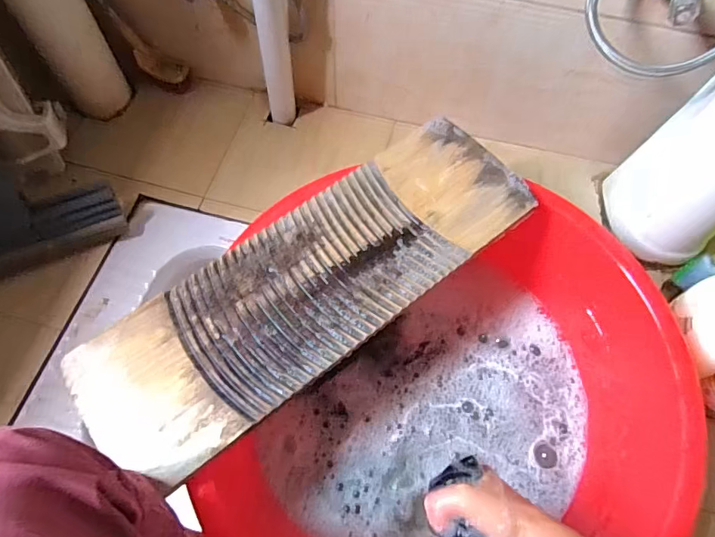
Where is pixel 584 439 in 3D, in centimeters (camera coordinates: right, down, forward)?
(31.8, 23.9, 65.4)

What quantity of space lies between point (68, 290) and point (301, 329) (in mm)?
474

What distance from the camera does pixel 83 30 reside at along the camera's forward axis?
820 millimetres

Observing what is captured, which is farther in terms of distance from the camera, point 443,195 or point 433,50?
point 433,50

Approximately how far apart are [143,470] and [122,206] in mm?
508

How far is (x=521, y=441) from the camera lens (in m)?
0.651

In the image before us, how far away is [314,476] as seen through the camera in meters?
0.624

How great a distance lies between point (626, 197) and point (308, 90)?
0.615m

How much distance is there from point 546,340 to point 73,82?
0.940 m

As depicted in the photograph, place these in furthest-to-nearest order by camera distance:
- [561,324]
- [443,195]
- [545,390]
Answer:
[561,324] → [545,390] → [443,195]

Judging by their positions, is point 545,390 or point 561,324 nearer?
point 545,390

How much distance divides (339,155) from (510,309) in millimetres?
436

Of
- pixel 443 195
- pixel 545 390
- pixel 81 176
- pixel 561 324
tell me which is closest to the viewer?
pixel 443 195

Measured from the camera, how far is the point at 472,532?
382 millimetres

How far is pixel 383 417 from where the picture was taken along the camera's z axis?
2.161ft

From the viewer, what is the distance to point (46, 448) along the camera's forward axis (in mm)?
281

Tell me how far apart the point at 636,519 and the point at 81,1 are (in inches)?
43.42

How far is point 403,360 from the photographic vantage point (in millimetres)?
688

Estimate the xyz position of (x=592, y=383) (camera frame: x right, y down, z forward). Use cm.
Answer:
(34.0, 16.6, 67.7)

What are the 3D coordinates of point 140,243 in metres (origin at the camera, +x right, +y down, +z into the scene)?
(-0.379, -0.043, 0.818)

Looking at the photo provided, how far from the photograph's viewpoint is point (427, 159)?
2.089ft

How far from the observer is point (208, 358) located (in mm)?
520

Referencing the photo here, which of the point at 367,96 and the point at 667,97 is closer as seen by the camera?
the point at 667,97
